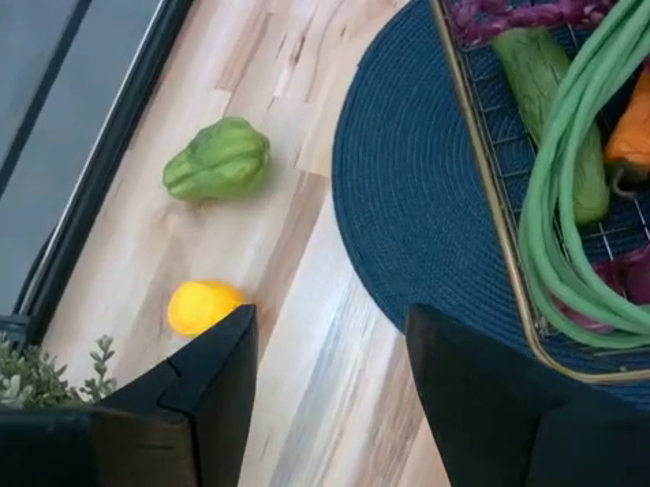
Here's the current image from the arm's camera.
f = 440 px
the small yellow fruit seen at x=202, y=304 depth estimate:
34.0 cm
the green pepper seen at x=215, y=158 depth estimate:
35.5 cm
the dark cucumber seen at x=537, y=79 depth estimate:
32.1 cm
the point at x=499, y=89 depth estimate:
36.3 cm
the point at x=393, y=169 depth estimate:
37.1 cm
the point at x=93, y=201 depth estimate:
43.9 cm
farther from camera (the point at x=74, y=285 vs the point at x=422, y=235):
the point at x=74, y=285
